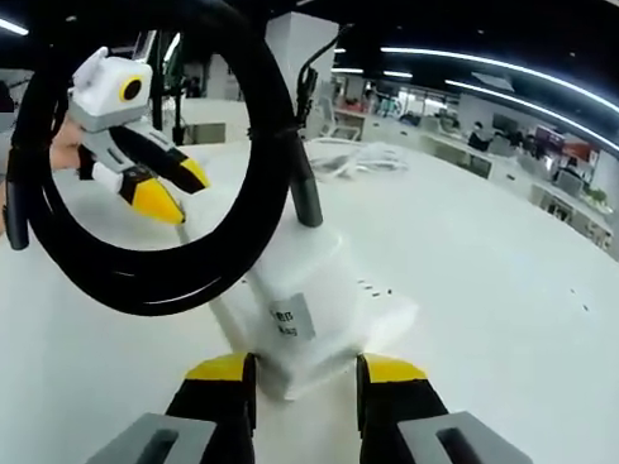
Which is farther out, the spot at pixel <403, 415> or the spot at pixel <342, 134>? The spot at pixel <342, 134> is further away.
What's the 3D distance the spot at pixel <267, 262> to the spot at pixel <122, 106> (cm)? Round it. ~23cm
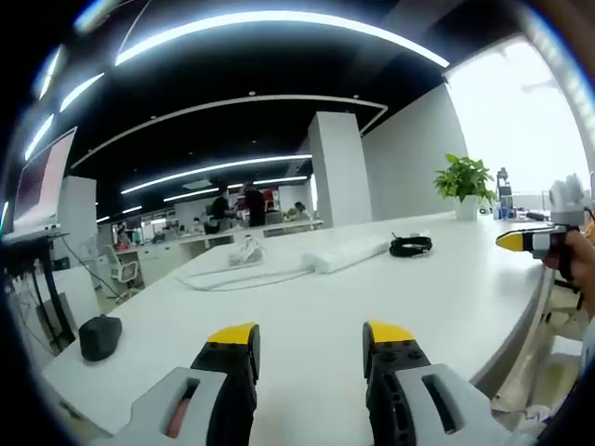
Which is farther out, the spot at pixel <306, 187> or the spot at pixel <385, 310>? The spot at pixel <306, 187> is further away.
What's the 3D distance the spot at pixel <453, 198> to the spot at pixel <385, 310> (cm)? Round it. ~101cm
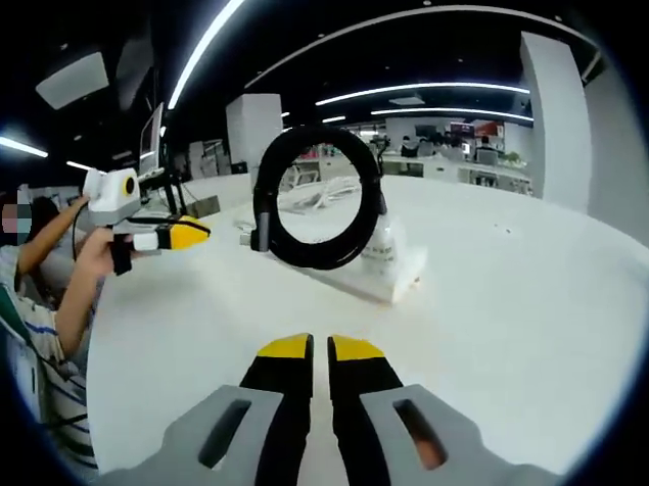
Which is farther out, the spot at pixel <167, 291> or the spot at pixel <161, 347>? The spot at pixel <167, 291> is further away.
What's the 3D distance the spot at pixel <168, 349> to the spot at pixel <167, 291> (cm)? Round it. ~12cm
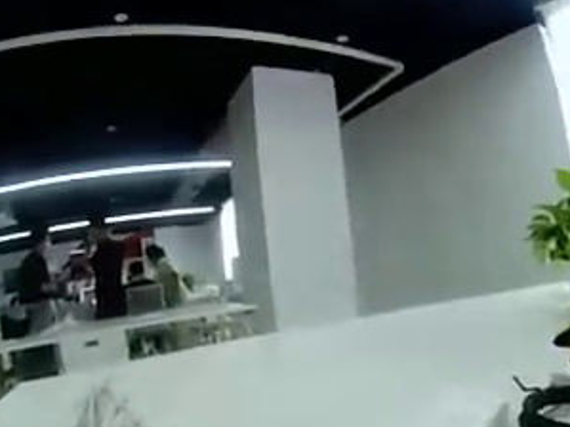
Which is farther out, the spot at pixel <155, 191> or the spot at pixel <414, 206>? The spot at pixel <155, 191> is further away.
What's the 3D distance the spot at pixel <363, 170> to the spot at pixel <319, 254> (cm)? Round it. ~121cm
